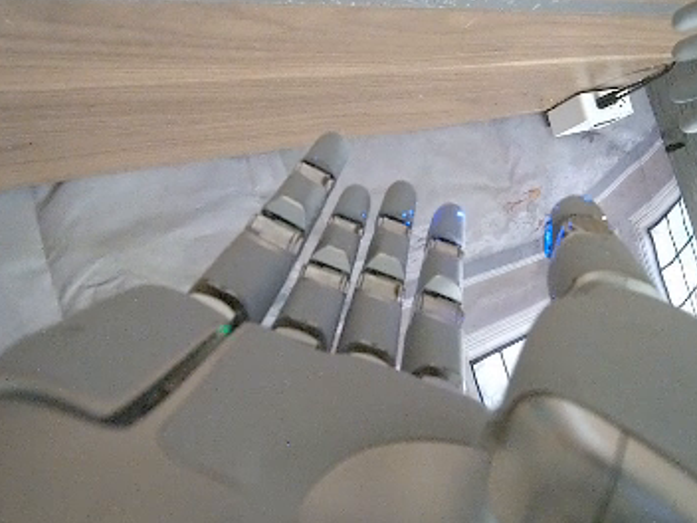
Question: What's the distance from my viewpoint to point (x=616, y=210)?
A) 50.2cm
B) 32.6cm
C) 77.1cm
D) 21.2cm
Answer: C

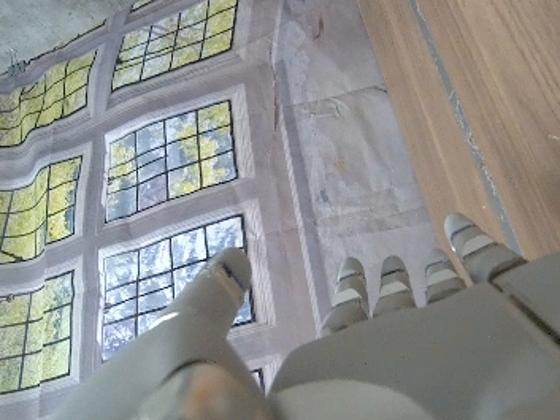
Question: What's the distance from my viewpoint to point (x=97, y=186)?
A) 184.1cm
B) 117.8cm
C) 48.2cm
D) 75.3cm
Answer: D

